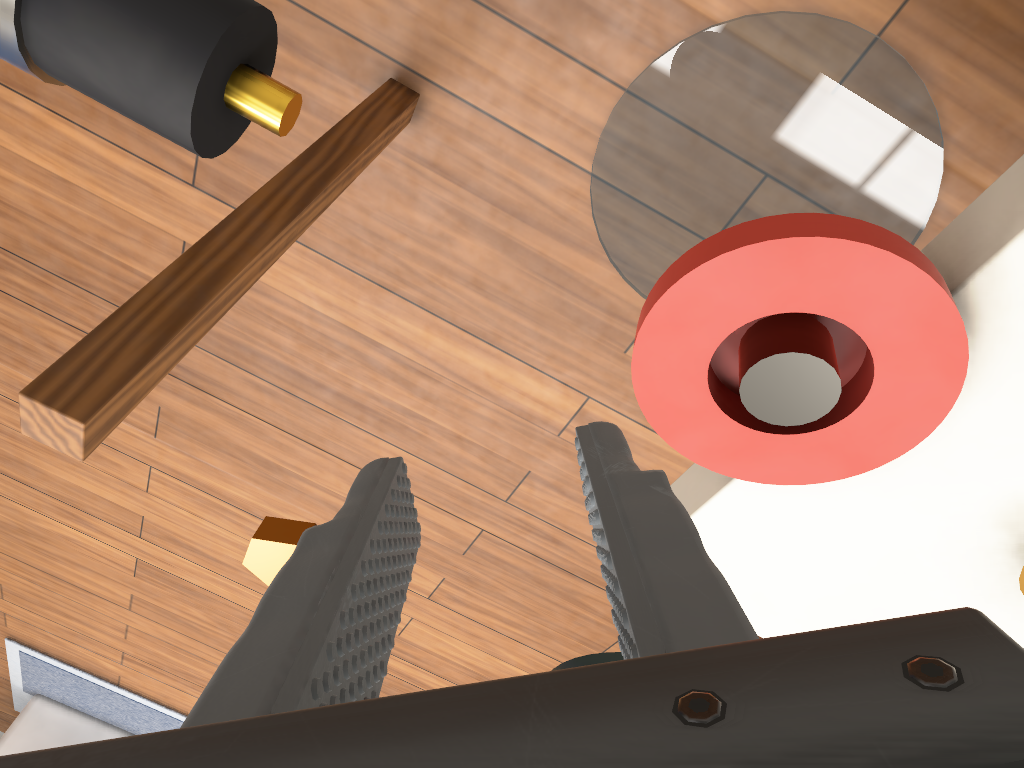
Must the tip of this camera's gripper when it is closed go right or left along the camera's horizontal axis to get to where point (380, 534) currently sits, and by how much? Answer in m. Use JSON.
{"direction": "left", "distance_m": 0.023}

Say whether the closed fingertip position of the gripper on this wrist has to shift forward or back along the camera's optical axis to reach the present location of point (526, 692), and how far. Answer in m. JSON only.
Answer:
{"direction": "back", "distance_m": 0.114}

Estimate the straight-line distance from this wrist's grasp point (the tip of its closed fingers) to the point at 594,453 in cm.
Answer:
3.5

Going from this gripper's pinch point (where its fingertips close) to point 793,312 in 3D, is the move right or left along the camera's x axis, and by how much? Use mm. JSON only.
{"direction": "right", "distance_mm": 113}

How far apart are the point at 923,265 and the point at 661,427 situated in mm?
115

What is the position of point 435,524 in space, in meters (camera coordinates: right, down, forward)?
(-0.188, 0.345, 1.726)

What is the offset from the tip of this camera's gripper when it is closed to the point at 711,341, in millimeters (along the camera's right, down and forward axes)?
(80, -42, 85)

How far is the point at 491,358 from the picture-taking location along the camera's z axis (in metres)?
1.35

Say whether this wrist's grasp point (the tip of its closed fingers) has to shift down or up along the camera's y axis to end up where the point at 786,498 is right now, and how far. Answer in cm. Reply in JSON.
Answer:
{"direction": "down", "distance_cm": 2.9}

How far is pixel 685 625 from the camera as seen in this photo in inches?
3.61

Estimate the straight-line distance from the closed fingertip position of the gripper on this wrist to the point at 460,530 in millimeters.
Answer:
1574

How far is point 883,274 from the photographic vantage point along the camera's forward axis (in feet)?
0.78

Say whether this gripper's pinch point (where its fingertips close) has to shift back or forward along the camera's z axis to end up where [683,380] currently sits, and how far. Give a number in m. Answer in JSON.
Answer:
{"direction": "forward", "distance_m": 0.100}

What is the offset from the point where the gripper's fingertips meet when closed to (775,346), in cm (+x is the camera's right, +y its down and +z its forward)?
(10.2, -4.0, 7.7)

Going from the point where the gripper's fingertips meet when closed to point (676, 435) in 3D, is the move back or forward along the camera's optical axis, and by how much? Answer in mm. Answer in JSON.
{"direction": "forward", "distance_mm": 119}

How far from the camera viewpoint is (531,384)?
136.7 centimetres

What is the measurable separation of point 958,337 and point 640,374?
0.11 metres

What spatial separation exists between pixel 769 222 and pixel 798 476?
0.12 metres

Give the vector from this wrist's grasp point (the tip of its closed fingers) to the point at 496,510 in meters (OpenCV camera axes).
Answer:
(-0.032, 0.268, 1.453)

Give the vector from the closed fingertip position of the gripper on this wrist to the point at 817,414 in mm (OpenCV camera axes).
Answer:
(121, -14, 86)
